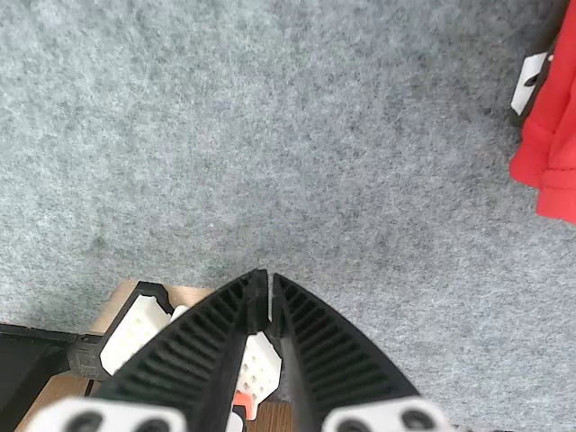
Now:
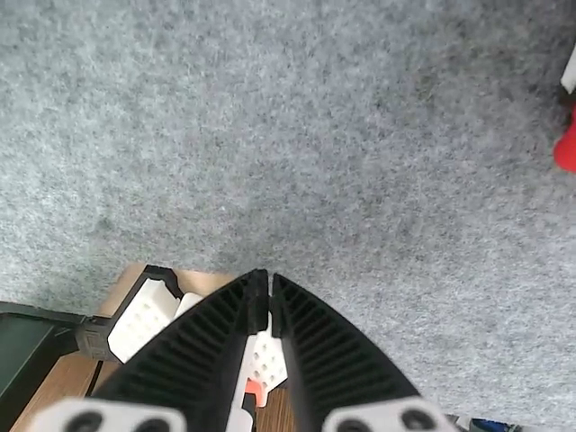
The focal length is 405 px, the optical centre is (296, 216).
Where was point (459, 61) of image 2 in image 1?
[421, 89]
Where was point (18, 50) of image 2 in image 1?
[21, 82]
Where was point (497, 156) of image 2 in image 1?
[460, 171]
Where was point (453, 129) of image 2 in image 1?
[419, 148]
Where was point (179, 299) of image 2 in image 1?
[170, 314]
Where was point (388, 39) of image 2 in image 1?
[358, 70]
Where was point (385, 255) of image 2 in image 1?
[365, 265]
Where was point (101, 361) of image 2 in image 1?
[92, 380]
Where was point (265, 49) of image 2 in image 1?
[249, 80]
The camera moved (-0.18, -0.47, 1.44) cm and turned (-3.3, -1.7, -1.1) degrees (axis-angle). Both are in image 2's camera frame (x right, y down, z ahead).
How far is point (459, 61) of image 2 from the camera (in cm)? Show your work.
In image 1: (421, 89)
Lens distortion: small
Without the rotation = (421, 89) rotated by (3.3, 1.7, 1.1) degrees = (440, 64)
Parallax in x = 440 - 459 = -19 px
Pixels from centre = 440 - 296 = 144 px
Depth = (focal length × move right - pixels from centre × move ahead) / parallax = (405 × (-0.18) - 144 × 1.44) / (-19) = (-72.9 - 207.36) / (-19) = -280.26 / (-19) = 14.8 cm
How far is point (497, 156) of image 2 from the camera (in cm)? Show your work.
In image 1: (460, 171)
Lens distortion: small
Without the rotation = (460, 171) rotated by (3.3, 1.7, 1.1) degrees = (477, 150)
Parallax in x = 477 - 497 = -20 px
Pixels from centre = 477 - 296 = 181 px
Depth = (focal length × move right - pixels from centre × move ahead) / parallax = (405 × (-0.18) - 181 × 1.44) / (-20) = (-72.9 - 260.64) / (-20) = -333.54 / (-20) = 16.7 cm
